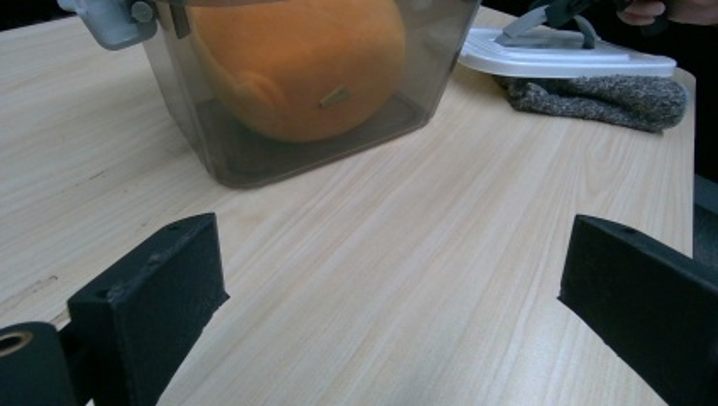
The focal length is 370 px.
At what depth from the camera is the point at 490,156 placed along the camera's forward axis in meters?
0.30

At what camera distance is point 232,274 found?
200 mm

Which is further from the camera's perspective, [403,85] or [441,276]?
[403,85]

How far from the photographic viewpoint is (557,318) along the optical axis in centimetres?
20.2

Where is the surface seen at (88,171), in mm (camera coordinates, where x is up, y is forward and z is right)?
(21, 241, -178)

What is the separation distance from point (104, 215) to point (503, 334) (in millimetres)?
238

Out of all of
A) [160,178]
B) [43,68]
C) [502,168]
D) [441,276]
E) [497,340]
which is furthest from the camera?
[43,68]

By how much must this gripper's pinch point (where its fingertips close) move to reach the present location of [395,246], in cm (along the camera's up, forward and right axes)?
(-1.9, 11.2, 1.3)

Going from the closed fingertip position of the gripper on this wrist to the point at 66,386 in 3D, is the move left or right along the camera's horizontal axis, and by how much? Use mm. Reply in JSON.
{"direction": "left", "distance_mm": 48}

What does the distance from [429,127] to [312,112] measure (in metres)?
0.13

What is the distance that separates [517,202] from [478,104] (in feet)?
0.43

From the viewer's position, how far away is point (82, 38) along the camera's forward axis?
367 mm

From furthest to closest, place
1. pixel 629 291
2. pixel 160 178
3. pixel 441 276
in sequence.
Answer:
pixel 160 178
pixel 441 276
pixel 629 291

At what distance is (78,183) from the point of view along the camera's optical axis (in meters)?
0.23

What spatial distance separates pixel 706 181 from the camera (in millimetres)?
1153

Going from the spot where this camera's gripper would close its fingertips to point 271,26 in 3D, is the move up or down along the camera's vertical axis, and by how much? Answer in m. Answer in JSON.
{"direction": "up", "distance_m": 0.091}

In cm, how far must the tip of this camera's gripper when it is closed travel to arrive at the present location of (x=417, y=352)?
9.6

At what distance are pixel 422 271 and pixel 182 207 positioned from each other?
0.502 ft

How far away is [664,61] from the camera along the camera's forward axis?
0.36 metres

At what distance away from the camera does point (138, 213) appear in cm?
22.1

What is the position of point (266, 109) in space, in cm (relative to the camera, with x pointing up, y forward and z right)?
(5.3, 20.7, -5.2)

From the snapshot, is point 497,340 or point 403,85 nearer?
point 497,340

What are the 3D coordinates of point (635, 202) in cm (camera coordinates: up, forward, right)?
(0.1, 27.9, 21.2)

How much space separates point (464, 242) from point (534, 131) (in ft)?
0.54

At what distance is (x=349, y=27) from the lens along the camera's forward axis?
0.650ft

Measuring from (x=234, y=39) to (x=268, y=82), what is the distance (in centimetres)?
3.0
